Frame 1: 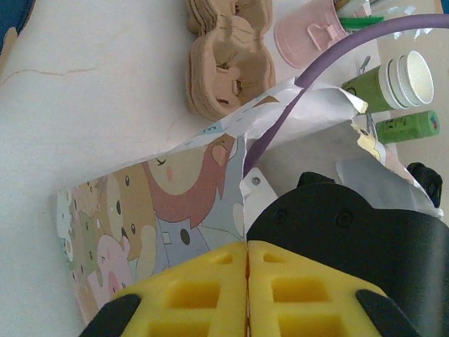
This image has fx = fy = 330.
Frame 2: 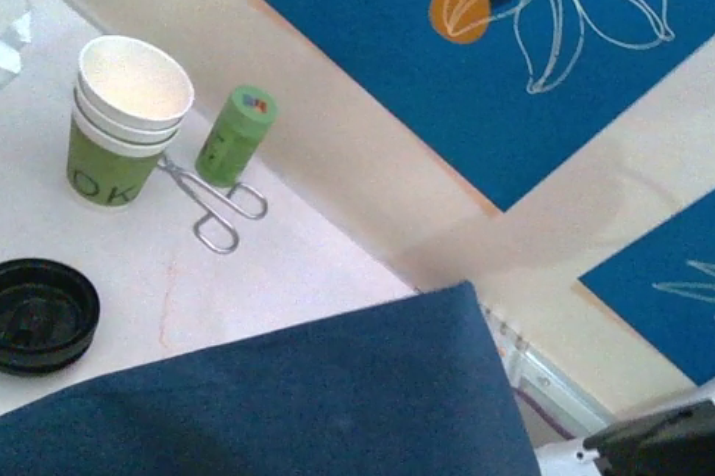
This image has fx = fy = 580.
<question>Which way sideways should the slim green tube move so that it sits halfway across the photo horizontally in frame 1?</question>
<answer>left</answer>
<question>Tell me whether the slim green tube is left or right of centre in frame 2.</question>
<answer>left</answer>
